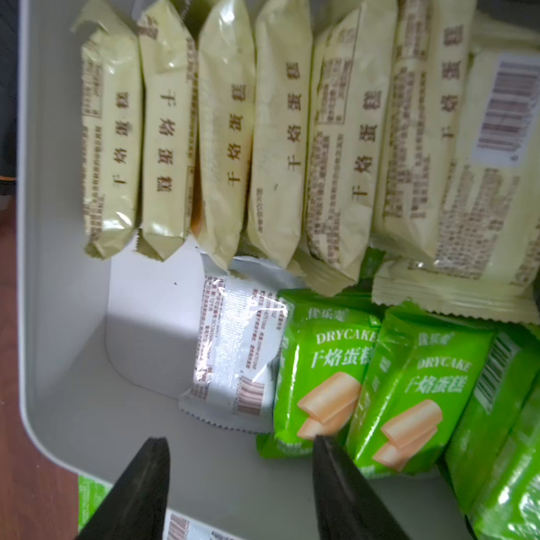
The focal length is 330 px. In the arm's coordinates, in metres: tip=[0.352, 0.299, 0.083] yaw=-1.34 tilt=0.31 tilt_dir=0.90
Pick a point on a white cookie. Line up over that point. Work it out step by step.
White cookie: at (237, 350)
Going straight down, the gripper lands at: (275, 357)
Offset right in the picture: about -0.019 m
Offset up in the picture: about 0.001 m
Picture right, in the arm's axes = (cos(yaw), sin(yaw)) = (cos(-1.34), sin(-1.34)) = (0.229, -0.973)
Picture up, in the arm's axes = (-sin(yaw), cos(yaw)) = (0.973, 0.229)
Move = offset right * picture right + offset up * picture up = -0.019 * (0.229, -0.973) + 0.001 * (0.973, 0.229) = (-0.003, 0.019) m
Goal = tip + move = (0.352, 0.299) + (-0.003, 0.019) = (0.349, 0.318) m
Distance to move = sqrt((-0.003)^2 + 0.019^2) = 0.019 m
Lined up already (within 0.02 m)? 0.019 < 0.02, so yes
